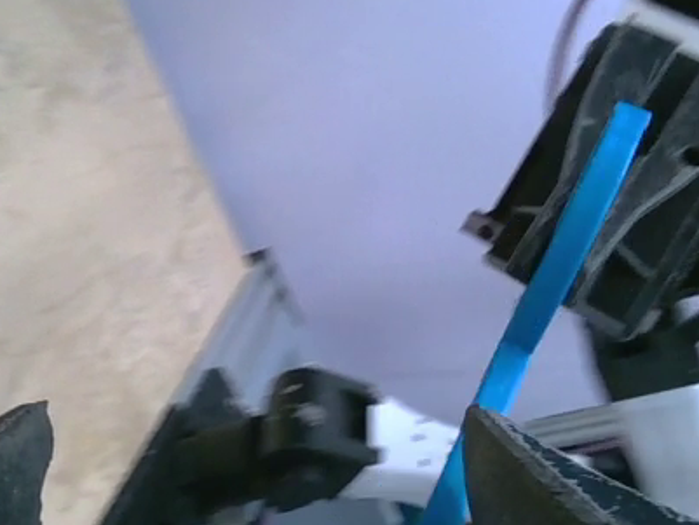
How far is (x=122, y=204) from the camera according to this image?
603 millimetres

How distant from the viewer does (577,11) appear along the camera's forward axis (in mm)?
659

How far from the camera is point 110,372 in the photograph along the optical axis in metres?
0.53

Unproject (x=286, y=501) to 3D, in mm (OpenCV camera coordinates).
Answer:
(-45, 170, 524)

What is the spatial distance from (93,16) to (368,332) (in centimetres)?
42.9

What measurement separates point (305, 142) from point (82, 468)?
401 mm

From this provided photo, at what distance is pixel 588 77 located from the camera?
28.4 centimetres

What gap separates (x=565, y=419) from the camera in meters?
0.81

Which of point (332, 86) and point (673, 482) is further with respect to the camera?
point (332, 86)

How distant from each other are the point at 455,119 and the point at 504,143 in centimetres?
5.2

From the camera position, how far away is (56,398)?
466 mm

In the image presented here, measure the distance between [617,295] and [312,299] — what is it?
0.57 m

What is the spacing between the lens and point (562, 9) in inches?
26.29

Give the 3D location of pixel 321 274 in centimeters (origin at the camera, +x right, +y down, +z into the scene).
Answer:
(-3.2, 1.4, 81.8)

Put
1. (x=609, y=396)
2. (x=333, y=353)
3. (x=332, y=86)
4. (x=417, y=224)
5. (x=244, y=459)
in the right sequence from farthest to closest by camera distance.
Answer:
1. (x=333, y=353)
2. (x=417, y=224)
3. (x=332, y=86)
4. (x=244, y=459)
5. (x=609, y=396)

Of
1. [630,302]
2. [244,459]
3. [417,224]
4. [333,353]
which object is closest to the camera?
[630,302]

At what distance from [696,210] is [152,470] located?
1.321ft

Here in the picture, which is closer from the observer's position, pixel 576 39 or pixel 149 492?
pixel 149 492

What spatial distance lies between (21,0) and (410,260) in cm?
43.9

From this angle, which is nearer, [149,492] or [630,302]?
[630,302]

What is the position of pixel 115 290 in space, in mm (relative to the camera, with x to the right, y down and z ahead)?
(-179, 21, 559)

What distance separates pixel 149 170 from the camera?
25.80 inches

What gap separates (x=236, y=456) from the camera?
530 mm
